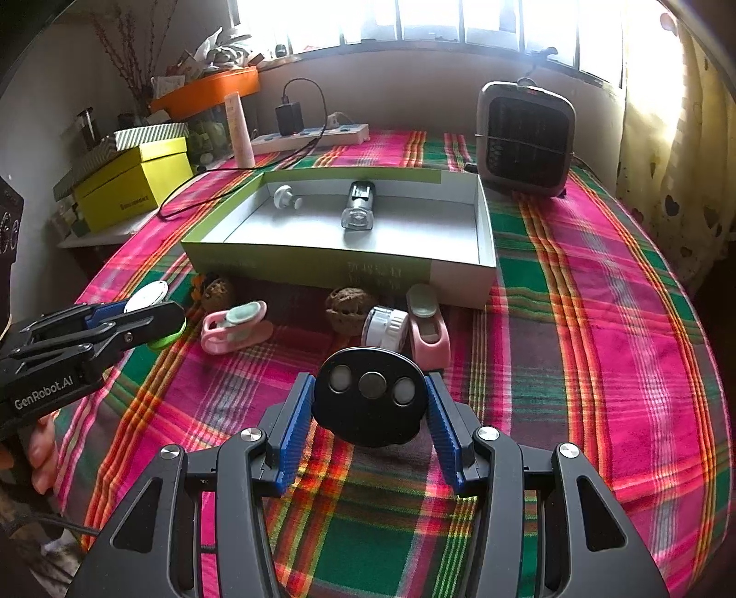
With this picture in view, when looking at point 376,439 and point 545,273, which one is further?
point 545,273

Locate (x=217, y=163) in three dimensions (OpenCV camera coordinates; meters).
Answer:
(-0.335, -0.327, 0.515)

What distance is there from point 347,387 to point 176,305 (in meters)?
0.105

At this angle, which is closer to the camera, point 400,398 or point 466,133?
point 400,398

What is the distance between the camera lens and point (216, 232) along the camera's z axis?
24.0 centimetres

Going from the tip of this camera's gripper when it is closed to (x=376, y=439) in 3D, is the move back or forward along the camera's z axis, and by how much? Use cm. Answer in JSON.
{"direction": "back", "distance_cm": 2.4}

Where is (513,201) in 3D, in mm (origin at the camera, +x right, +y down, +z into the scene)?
(165, -120, 270)

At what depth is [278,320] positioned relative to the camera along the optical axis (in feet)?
0.595

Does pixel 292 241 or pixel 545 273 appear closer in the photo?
pixel 545 273

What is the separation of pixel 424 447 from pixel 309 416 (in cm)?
5.7

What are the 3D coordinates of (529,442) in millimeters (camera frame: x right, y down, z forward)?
(82, 67, 113)

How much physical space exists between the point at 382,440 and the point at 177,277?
0.801 feet

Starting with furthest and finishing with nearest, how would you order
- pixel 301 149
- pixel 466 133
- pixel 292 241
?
pixel 466 133, pixel 301 149, pixel 292 241

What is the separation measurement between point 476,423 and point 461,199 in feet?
0.784

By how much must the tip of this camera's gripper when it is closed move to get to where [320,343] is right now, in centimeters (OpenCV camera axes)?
(-2.8, -1.5, 3.8)

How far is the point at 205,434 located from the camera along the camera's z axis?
130mm

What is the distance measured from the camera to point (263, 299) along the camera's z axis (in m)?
0.196

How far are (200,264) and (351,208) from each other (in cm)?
14.0

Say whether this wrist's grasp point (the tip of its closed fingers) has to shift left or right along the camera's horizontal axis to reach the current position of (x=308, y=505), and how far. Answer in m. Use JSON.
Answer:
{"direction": "left", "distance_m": 0.027}

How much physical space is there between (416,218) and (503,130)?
0.511 ft

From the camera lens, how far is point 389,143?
1.449ft

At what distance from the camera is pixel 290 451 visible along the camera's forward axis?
0.077 meters

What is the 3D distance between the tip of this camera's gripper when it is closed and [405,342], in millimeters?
41

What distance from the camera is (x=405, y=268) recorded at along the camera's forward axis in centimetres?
16.3

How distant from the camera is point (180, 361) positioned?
0.164 metres

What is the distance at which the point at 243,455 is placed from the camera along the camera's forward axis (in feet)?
0.217

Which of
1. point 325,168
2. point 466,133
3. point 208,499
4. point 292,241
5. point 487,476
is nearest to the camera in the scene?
point 487,476
